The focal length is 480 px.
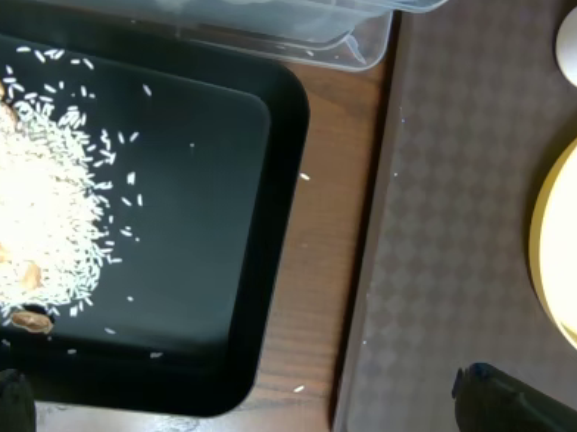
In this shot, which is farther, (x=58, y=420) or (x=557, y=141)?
(x=557, y=141)

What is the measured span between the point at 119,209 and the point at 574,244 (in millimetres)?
304

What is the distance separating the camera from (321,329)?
0.992 ft

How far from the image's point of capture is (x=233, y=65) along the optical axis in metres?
0.266

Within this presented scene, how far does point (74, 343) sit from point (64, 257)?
4.9cm

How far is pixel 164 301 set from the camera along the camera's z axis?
27.0 centimetres

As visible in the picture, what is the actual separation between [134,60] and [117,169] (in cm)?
6.0

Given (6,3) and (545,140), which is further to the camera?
(545,140)

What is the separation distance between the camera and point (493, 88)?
0.321 m

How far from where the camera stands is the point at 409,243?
1.026 ft

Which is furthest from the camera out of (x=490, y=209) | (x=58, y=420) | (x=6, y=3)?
(x=490, y=209)

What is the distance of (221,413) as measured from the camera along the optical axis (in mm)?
246

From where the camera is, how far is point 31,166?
0.243 metres

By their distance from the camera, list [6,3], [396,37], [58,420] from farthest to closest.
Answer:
[396,37] > [58,420] > [6,3]

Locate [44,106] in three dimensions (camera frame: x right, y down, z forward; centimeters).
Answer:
(-13.0, -5.9, 24.3)

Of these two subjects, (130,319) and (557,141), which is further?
(557,141)

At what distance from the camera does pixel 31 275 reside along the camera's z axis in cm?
24.7

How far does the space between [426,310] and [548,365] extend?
0.354 feet

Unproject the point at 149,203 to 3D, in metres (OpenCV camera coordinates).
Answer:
(-0.079, -0.007, 0.263)

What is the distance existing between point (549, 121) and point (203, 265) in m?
0.247

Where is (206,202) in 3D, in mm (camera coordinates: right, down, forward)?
(-48, -8, 273)

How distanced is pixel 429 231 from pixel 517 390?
0.241 metres

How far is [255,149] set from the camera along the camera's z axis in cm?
27.9
